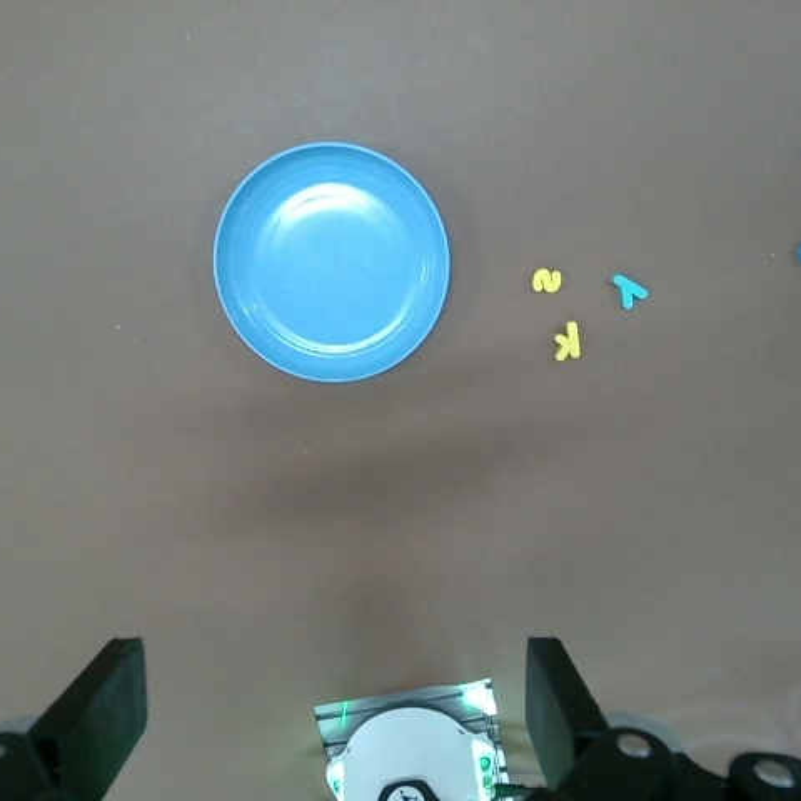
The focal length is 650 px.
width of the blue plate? 19.8 cm
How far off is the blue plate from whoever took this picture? 56.0 cm
